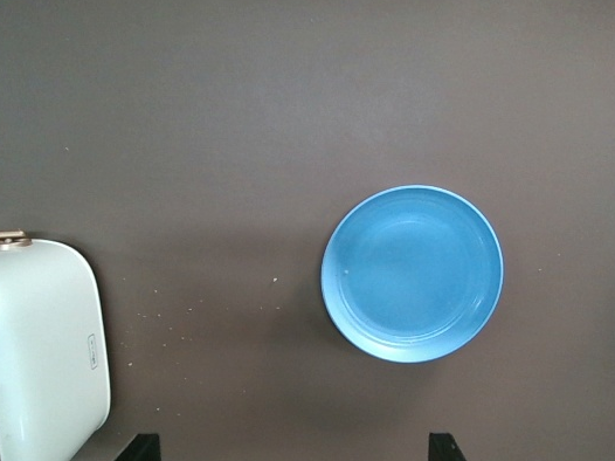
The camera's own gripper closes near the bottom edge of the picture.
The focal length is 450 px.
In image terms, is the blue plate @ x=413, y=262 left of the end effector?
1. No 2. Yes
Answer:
1. No
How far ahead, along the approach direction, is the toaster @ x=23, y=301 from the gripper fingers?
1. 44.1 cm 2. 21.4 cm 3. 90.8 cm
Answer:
2. 21.4 cm
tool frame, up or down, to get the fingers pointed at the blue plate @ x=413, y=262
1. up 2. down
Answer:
1. up
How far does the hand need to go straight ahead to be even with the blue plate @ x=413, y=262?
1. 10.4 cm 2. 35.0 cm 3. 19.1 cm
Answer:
2. 35.0 cm
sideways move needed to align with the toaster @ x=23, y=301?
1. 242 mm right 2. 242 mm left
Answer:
2. 242 mm left
